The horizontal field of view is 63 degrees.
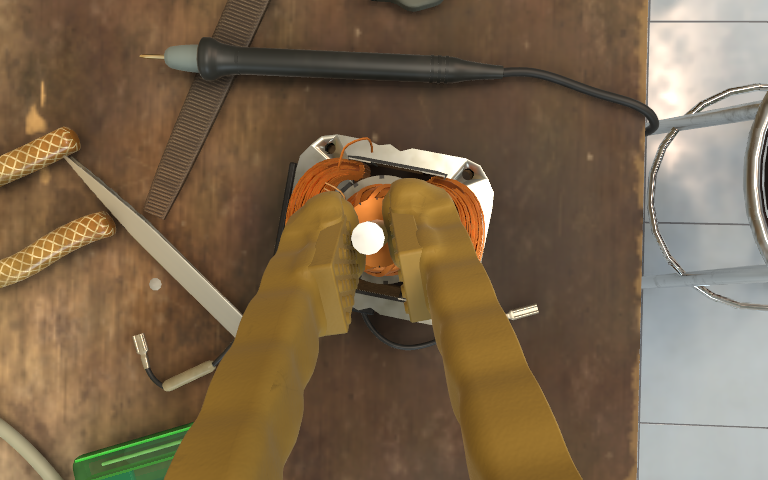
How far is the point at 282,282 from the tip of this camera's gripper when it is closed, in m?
0.043

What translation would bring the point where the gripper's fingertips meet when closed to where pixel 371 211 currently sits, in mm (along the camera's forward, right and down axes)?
(17, -1, -6)

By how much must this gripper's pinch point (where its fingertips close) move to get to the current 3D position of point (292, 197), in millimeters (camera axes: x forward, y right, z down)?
(50, -30, -13)

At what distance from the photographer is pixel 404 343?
0.880ft

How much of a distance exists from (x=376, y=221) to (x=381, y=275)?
5.0cm

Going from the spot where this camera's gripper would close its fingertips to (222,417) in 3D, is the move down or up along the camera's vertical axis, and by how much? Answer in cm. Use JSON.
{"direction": "down", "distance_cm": 3.0}

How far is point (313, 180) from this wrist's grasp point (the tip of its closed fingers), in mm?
57

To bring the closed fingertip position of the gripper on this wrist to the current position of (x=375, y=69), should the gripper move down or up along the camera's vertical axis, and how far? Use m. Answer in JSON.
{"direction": "up", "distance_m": 0.067}

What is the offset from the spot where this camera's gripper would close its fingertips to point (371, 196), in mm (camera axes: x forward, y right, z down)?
(35, -1, -12)

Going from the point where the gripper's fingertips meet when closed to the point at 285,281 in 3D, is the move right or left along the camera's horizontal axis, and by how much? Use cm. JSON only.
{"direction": "left", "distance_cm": 1.9}

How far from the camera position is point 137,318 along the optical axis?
27.5cm

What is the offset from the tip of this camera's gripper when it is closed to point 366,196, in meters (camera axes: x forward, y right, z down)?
(0.037, -0.003, -0.012)

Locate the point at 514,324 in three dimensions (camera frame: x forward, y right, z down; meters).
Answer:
(0.265, 0.055, 0.035)

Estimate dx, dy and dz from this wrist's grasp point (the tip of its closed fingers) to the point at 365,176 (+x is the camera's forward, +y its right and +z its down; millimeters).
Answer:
(67, -4, -22)

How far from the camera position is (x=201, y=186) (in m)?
0.274

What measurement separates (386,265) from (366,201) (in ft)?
0.067

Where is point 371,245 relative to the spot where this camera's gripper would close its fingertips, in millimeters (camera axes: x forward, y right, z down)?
(-22, 0, 4)

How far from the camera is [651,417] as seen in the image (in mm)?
945

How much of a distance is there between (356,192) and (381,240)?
0.072 meters

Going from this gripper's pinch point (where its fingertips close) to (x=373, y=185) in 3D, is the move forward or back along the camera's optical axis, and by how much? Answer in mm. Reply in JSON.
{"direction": "forward", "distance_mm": 44}
